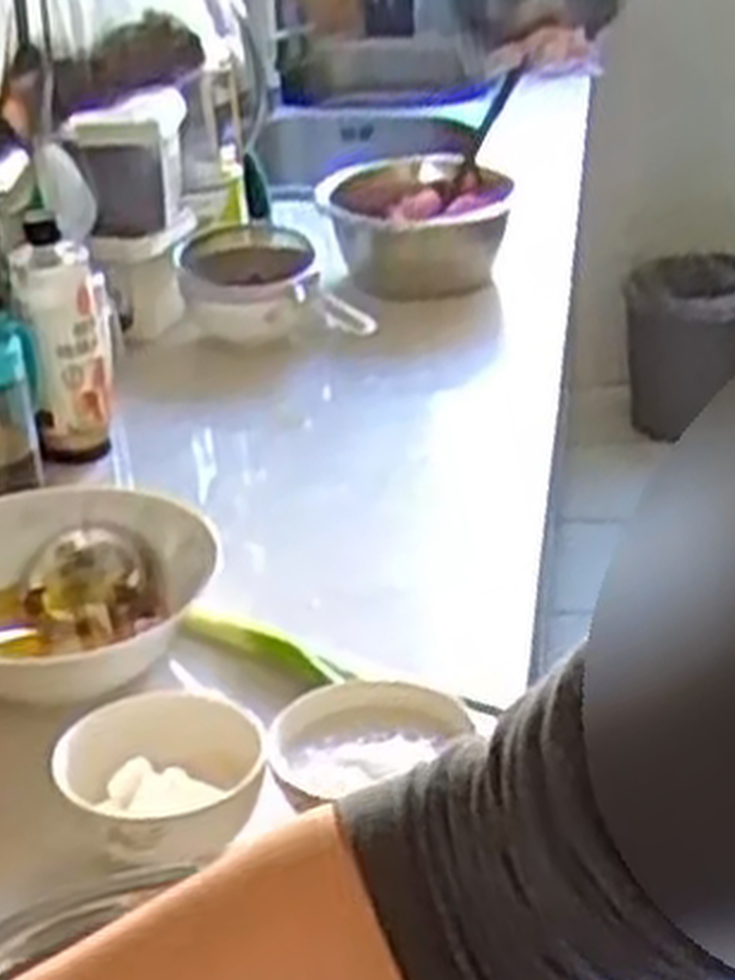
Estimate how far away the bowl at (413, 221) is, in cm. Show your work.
Opposite edges: (315, 198), (512, 198)
Actual size ≈ 20.8 cm
Size in the image = 512 - 315 = 197 px
Focal length ≈ 1640 px
Distance = focal length × actual size / size in the image = 1640 × 20.8 / 197 = 173.2 cm
